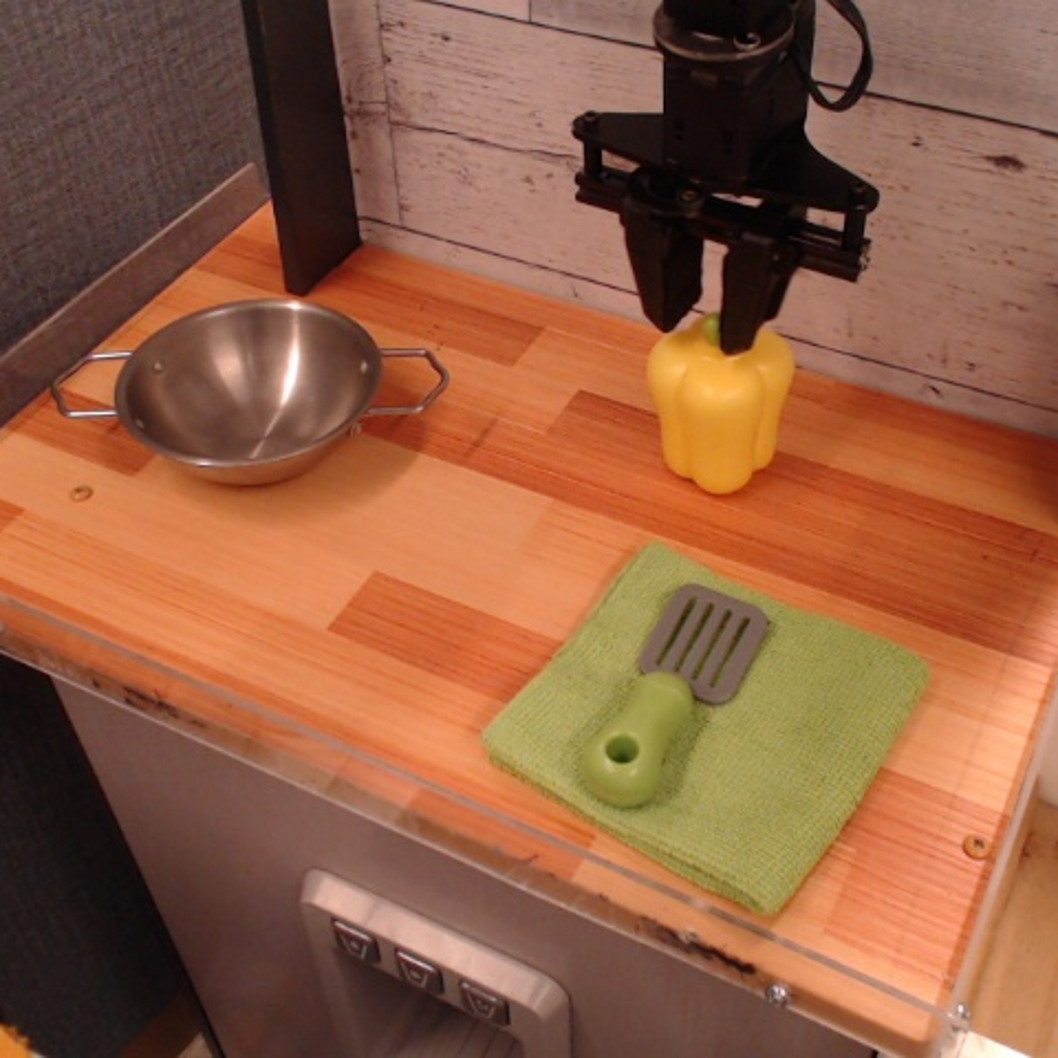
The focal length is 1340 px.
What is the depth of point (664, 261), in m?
0.444
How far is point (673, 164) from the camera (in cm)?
41.4
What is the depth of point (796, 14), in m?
0.391
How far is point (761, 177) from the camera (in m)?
0.409
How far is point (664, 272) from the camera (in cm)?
44.7
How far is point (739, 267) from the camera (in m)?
0.424
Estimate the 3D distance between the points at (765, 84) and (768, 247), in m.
0.048
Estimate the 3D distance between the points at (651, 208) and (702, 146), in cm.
3.1
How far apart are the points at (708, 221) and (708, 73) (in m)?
0.064
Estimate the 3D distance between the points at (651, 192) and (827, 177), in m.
0.057
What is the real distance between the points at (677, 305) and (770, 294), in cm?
4.8
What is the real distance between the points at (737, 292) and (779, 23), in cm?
8.5
